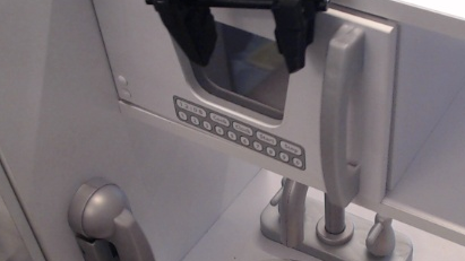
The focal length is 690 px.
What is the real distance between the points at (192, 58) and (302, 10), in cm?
8.0
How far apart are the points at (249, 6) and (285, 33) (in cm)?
2.4
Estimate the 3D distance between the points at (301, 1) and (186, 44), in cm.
7.7
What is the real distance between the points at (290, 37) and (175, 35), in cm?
6.6
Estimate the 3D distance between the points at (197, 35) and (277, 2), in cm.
6.1
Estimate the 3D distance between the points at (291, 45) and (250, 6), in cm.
2.9
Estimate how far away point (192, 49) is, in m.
0.384
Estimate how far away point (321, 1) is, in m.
0.344
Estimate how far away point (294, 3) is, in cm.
33.9
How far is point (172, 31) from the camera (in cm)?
37.4
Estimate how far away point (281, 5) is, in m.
0.341
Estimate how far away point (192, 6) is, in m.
0.367
